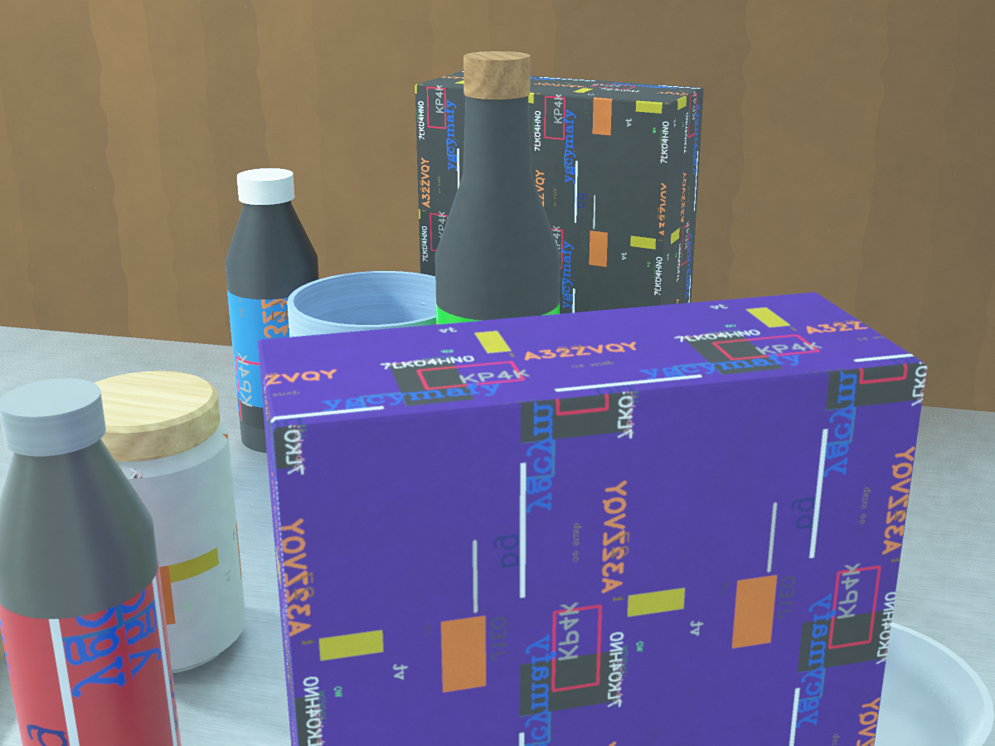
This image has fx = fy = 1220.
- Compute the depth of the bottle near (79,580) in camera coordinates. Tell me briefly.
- Maybe 373 mm.
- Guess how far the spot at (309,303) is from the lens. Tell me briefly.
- Roughly 657 mm from the viewpoint.
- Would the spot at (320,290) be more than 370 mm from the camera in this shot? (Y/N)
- Y
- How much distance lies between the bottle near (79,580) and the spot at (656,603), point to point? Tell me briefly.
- Looks like 180 mm.
